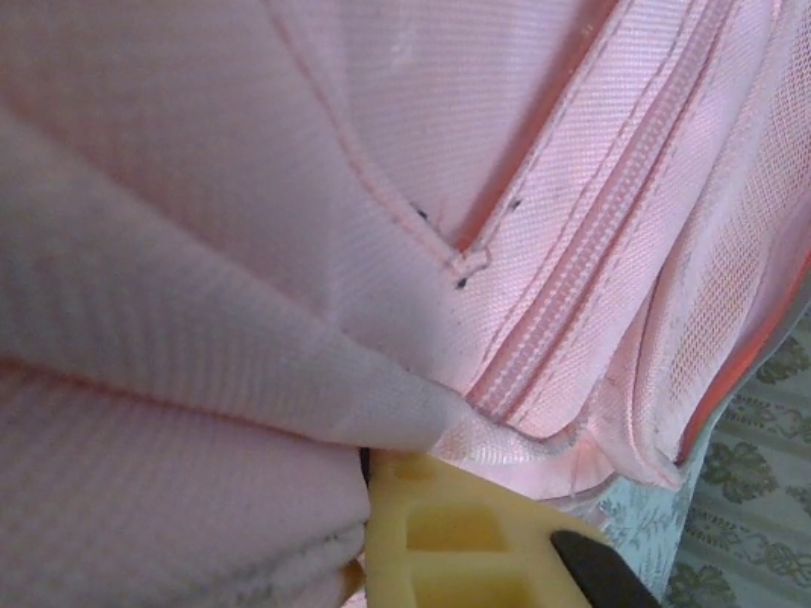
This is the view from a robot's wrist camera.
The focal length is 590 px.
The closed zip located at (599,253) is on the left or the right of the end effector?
right
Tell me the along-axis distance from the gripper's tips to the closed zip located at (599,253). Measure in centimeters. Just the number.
2.7
